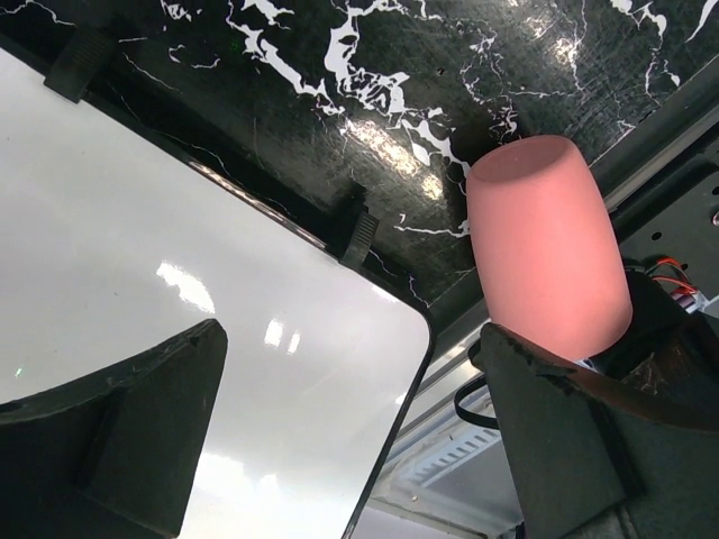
Should the end effector go left or right so it's aligned with the smooth round salmon-pink cup?
Answer: right
What's the approach-axis offset to the smooth round salmon-pink cup from the fingertips? Round it.
Answer: 5cm
